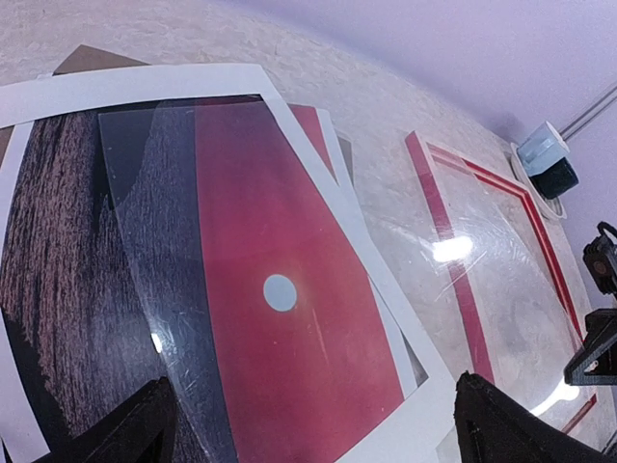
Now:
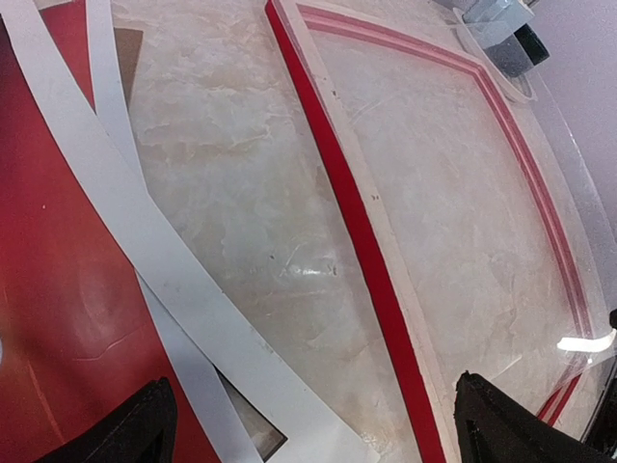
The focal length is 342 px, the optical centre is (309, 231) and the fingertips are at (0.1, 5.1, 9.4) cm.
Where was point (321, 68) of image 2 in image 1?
[443, 189]
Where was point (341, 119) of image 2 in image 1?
[454, 221]
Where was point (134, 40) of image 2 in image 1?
[346, 147]
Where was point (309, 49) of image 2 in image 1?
[437, 176]
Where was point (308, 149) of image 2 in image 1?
[433, 234]
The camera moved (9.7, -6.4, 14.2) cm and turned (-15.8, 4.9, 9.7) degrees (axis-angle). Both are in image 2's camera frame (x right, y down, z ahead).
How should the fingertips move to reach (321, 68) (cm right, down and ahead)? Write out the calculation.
In image 1: (443, 189)
Lens distortion: too large to triangulate
Depth by eye ≈ 21.2 cm
Right of the camera ≈ 0.8 cm
Down from the camera ≈ -11.0 cm
From the fingertips = (right, down, depth) - fingertips = (0.8, -11.0, 21.2) - (0.1, 5.1, 9.4) = (0.7, -16.1, 11.8) cm
Between the fingers? no
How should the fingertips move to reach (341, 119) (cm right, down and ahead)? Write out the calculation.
In image 1: (454, 221)
Lens distortion: too large to triangulate
Depth by eye ≈ 20.2 cm
Right of the camera ≈ 2.0 cm
Down from the camera ≈ -6.9 cm
From the fingertips = (right, down, depth) - fingertips = (2.0, -6.9, 20.2) - (0.1, 5.1, 9.4) = (1.9, -12.0, 10.8) cm
Between the fingers? no
